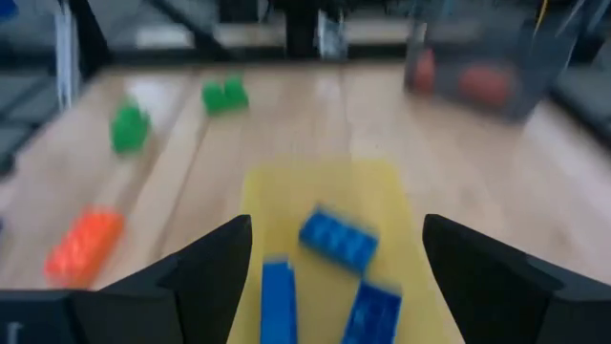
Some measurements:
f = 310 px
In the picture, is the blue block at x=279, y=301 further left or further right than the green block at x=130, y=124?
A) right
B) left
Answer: A
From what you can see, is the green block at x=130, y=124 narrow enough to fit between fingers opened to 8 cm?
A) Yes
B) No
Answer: A
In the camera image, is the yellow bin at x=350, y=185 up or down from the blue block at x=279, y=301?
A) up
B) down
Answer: A
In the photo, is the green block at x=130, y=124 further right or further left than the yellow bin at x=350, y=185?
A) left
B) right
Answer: A
